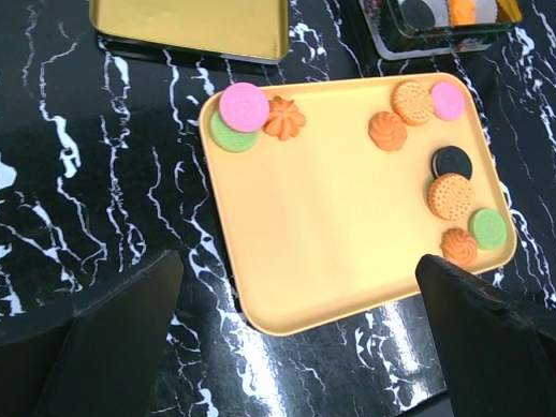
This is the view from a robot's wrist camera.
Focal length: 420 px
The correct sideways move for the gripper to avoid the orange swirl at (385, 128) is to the left.
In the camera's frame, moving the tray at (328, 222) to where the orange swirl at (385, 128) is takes 6 centimetres to the right, 9 centimetres up and 3 centimetres forward.
